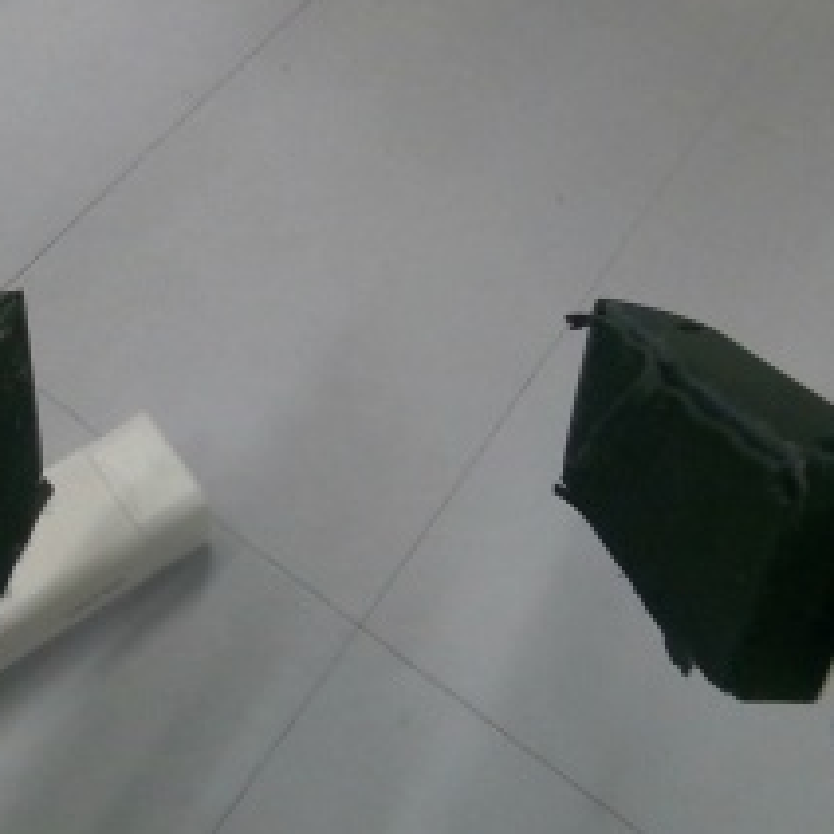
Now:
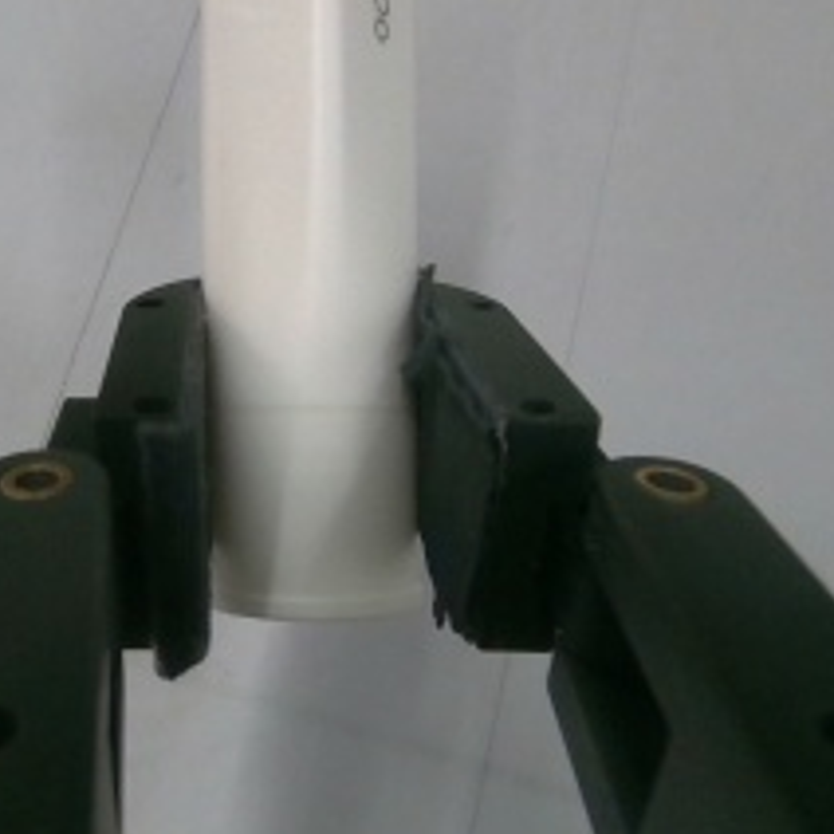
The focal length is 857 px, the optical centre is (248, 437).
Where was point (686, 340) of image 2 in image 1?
hidden
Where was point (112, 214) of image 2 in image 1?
[220, 66]
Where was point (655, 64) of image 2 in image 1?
[746, 119]
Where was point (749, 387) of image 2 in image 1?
hidden
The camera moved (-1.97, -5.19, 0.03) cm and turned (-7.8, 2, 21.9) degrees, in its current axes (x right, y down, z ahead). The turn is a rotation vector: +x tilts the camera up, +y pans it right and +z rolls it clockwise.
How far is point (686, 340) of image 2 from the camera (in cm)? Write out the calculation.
Same point in image 1: hidden, so can't triangulate
Estimated depth ≈ 16.1 cm
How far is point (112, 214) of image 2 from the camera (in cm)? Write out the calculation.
Same point in image 1: (220, 66)
Lens distortion: small
Without the rotation = (220, 66) rotated by (7.8, -2, -21.9) degrees = (18, -34)
Parallax in y = -34 − 214 = -248 px
Pixels from centre = -34 − 437 = -471 px
Depth = (focal length × move down − pixels from centre × move ahead) / parallax = (857 × (-5.19) − (-471) × 0.03) / (-248) = (-4447.83 − (-14.13)) / (-248) = -4433.7 / (-248) = 17.9 cm
